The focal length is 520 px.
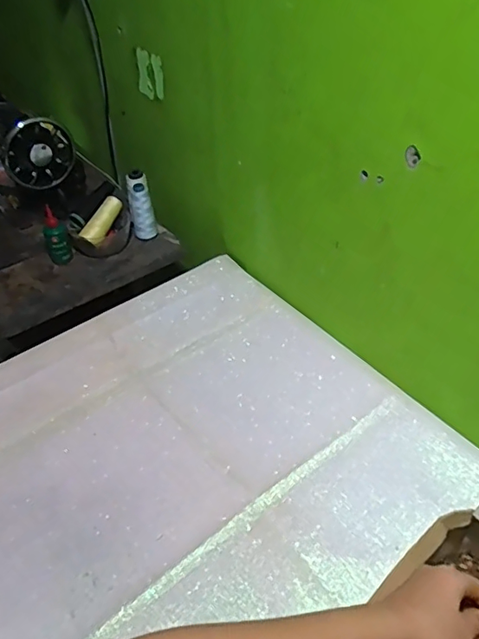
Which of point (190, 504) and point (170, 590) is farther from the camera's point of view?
point (190, 504)

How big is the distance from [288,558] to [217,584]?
0.278 feet

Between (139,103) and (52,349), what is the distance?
1.859 feet

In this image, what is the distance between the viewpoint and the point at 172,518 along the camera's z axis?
63.8 cm

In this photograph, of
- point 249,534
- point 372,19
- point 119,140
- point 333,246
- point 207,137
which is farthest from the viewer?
point 119,140

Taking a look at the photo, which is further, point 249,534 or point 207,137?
point 207,137

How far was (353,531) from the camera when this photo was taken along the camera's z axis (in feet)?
2.053

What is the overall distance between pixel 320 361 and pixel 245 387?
0.124m

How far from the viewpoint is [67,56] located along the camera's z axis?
1.283 m

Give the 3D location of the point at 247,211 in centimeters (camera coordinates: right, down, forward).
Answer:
(1.4, -19.1, 92.8)

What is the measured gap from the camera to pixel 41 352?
2.786 ft

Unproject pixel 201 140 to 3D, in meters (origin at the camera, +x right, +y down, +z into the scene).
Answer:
(-0.071, -0.331, 0.966)

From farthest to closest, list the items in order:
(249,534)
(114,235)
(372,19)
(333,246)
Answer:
1. (114,235)
2. (333,246)
3. (249,534)
4. (372,19)

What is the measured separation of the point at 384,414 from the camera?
0.738 meters

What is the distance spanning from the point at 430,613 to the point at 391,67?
20.54 inches

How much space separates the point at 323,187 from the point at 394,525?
1.455ft

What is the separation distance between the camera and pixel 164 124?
3.453 feet

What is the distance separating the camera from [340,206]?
2.352 ft

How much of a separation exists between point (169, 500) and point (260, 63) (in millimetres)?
616

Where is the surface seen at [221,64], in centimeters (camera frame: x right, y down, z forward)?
(-2.9, -40.2, 81.9)

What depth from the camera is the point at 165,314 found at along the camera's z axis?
89.7 centimetres

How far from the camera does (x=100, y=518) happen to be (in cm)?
64.0
